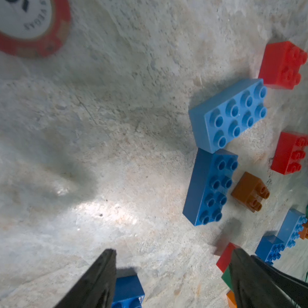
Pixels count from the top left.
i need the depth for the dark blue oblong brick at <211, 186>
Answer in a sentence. In camera coordinates, the dark blue oblong brick at <211, 186> has a depth of 0.143 meters.
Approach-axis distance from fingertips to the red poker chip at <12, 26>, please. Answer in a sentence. Along the tool axis, the red poker chip at <12, 26> sits beyond the tool tip by 0.024 meters.
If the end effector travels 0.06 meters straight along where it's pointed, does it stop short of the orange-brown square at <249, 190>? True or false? true
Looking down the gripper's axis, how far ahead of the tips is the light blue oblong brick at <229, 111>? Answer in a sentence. Looking down the gripper's axis, the fingertips are behind the light blue oblong brick at <229, 111> by 0.064 meters.
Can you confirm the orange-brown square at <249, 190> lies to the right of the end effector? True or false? true
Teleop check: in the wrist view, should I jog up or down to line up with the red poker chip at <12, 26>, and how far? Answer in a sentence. In the gripper frame, the vertical correction needed to align with the red poker chip at <12, 26> is 0.101 meters up.
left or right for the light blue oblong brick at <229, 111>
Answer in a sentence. The side of the gripper that the light blue oblong brick at <229, 111> is on is the right.
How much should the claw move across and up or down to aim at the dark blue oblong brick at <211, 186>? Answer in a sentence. The horizontal and vertical correction to target the dark blue oblong brick at <211, 186> is 0.032 meters right and 0.003 meters up.
